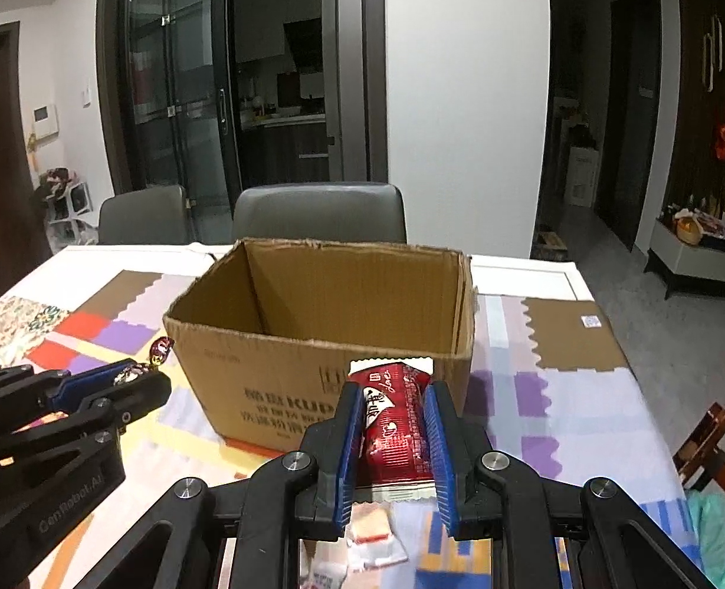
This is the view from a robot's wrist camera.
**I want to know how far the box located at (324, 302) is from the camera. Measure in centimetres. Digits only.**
38.6

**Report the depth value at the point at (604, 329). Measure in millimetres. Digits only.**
434

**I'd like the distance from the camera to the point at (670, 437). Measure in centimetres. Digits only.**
93.0

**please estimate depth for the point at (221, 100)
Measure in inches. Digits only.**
55.1

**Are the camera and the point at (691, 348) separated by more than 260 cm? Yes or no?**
no

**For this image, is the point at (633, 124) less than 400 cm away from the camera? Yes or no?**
yes

